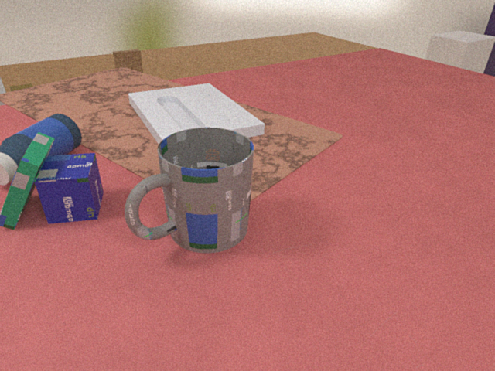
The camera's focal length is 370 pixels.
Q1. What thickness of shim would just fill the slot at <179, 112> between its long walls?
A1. 3.2 centimeters.

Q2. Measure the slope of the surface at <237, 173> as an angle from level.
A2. 89°.

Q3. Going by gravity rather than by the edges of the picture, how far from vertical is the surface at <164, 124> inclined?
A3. 90°.

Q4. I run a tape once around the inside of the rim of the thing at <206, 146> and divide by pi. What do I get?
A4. 7.3 centimeters.

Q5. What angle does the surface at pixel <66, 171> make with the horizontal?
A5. 0°.

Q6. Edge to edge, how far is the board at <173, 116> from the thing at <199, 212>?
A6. 11.9 centimeters.

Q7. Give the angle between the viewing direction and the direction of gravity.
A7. 58°.

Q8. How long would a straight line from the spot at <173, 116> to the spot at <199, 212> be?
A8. 29.6 centimeters.

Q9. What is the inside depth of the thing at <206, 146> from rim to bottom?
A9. 7.8 centimeters.

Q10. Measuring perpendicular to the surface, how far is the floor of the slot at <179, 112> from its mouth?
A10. 1.0 centimeters.

